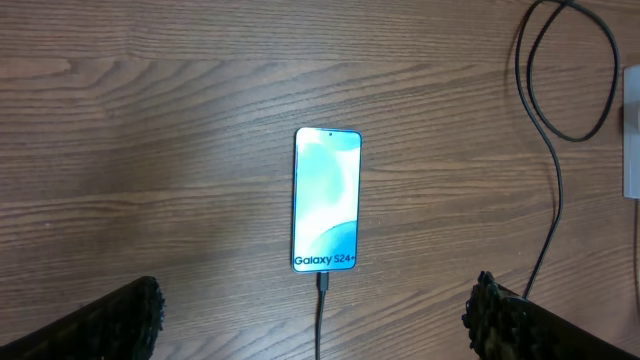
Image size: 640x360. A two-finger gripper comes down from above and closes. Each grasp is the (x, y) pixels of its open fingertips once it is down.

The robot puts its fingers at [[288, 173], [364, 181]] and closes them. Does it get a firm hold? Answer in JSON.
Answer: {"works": true}

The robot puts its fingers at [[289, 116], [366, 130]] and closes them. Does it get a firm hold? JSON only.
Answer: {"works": false, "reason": "slips"}

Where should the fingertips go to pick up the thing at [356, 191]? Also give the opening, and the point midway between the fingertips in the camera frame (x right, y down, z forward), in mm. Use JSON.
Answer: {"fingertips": [[285, 215], [361, 213]], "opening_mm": 90, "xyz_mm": [5, 38, 366]}

